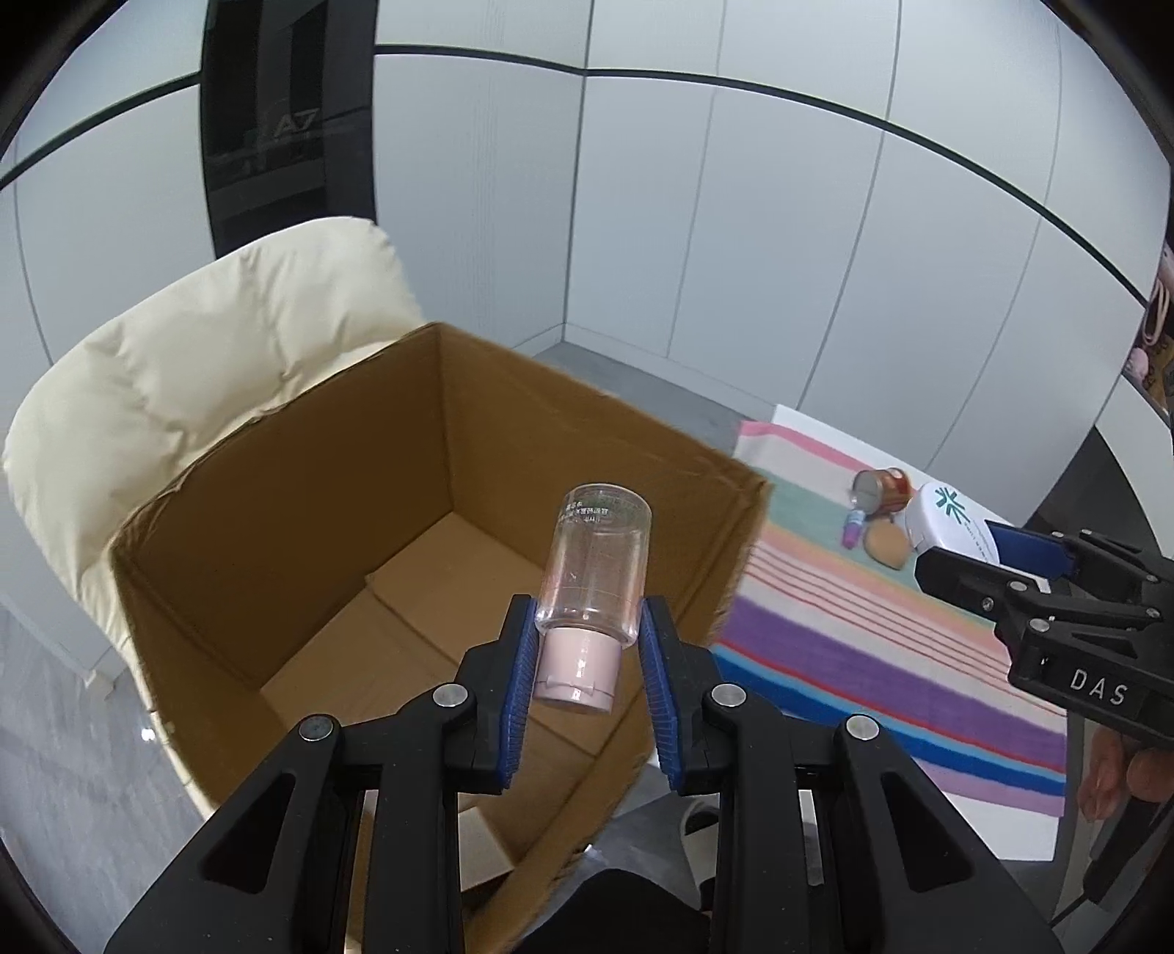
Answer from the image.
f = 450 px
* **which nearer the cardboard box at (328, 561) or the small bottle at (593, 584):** small bottle
